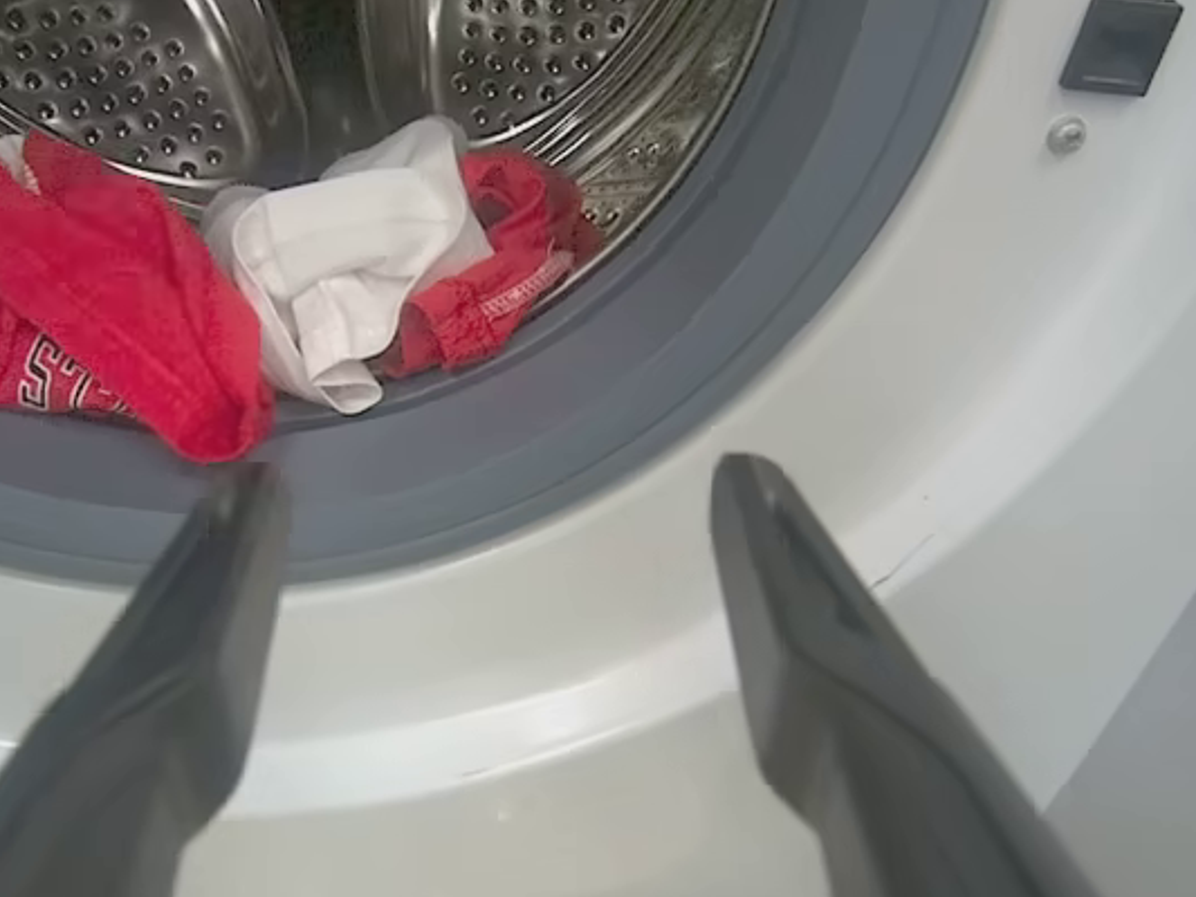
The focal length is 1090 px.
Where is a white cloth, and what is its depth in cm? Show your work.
Pixel: (330, 243)
Opposite edges: (258, 313), (484, 232)
Size in the image = sqrt((484 - 258)**2 + (313 - 232)**2) = 240 px
Real size ~ 7.5 cm
Depth = focal length * real size / size in the image = 1090 * 7.5 / 240 = 34.1 cm
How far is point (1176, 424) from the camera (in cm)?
29.1
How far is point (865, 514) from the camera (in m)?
0.31
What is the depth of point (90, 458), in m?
0.30
